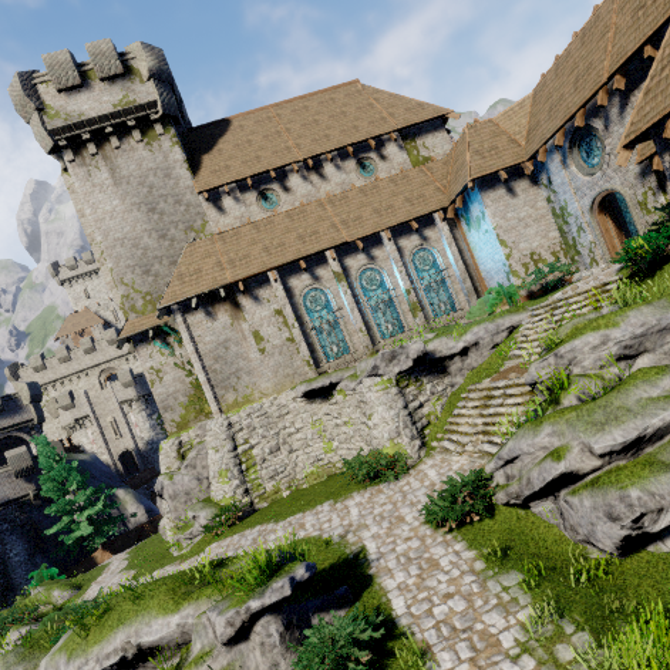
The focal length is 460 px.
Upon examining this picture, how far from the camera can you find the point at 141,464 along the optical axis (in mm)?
53611

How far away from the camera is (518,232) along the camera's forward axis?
2097 centimetres

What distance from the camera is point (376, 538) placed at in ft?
38.2

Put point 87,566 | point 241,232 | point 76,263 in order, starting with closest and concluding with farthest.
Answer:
point 241,232 → point 87,566 → point 76,263

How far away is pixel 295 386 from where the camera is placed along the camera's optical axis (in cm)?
2187

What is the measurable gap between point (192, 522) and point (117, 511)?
75.0ft

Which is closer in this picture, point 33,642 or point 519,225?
point 33,642

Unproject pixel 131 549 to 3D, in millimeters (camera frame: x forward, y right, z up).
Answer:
(26691, -11802, -12608)

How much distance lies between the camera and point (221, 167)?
26732mm

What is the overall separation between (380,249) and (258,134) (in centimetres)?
1136

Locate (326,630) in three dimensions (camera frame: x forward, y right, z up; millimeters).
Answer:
(7697, -134, -5202)

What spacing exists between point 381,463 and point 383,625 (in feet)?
25.0

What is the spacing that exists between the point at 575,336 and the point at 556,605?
5853 mm

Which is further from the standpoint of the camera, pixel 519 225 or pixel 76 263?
pixel 76 263

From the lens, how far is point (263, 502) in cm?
2018

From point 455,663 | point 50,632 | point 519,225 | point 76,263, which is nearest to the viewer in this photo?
point 455,663

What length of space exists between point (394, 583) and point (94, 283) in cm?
7428

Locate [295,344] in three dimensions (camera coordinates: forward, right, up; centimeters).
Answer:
(2247, -187, -54)

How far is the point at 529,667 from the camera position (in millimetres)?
5918

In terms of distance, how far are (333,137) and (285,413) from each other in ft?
53.6

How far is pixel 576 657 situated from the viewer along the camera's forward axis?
5595 millimetres

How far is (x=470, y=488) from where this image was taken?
10401mm
